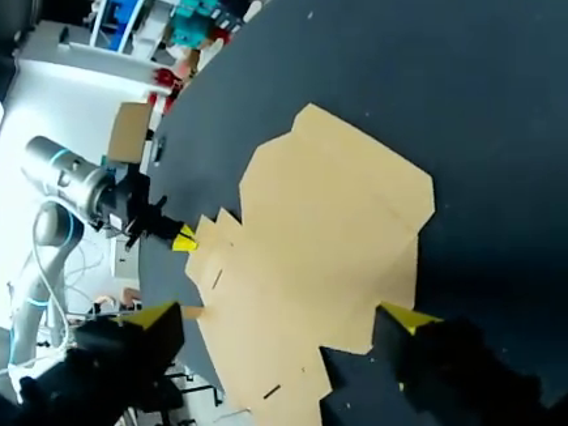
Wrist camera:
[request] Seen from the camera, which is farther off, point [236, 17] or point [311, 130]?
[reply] point [236, 17]
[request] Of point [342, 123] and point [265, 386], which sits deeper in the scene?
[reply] point [265, 386]
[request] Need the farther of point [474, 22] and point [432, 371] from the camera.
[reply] point [474, 22]
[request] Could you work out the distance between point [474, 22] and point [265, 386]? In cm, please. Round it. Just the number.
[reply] 44
